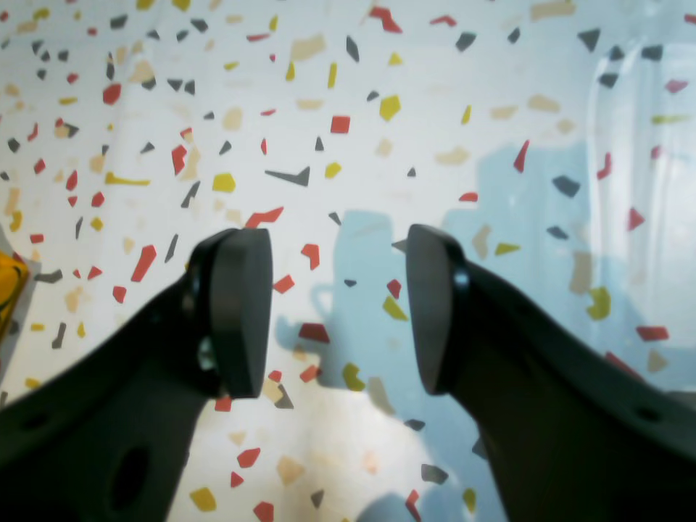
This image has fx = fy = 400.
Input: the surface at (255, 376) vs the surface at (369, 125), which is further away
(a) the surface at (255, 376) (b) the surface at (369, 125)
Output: b
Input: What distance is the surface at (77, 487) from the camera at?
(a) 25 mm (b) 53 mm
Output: b
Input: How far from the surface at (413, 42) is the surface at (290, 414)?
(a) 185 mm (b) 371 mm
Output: a
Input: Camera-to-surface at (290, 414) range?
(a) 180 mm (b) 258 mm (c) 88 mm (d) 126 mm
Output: a
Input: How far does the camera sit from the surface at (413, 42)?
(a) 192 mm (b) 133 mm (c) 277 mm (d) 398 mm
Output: a
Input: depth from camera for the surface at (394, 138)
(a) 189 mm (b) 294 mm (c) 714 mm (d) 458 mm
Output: a
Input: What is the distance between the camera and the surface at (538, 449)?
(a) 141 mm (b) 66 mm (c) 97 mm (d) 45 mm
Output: b
